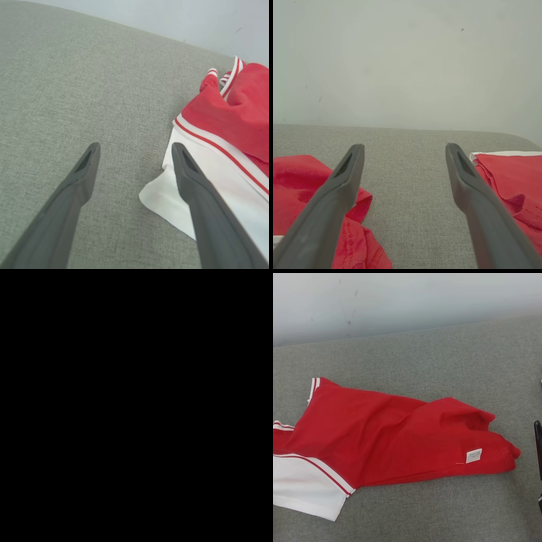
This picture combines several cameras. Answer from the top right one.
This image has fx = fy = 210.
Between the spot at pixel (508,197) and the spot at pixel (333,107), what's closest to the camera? The nearer one is the spot at pixel (508,197).
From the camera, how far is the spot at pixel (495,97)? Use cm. Approximately 56.9 cm.
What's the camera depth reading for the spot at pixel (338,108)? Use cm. Around 58.4 cm.
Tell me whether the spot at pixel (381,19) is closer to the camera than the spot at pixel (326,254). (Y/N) N
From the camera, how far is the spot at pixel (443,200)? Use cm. Somewhere near 26.1 cm.
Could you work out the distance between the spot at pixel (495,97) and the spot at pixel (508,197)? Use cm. Close to 41.9 cm.
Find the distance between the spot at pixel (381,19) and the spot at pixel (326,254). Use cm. It's about 51.4 cm.
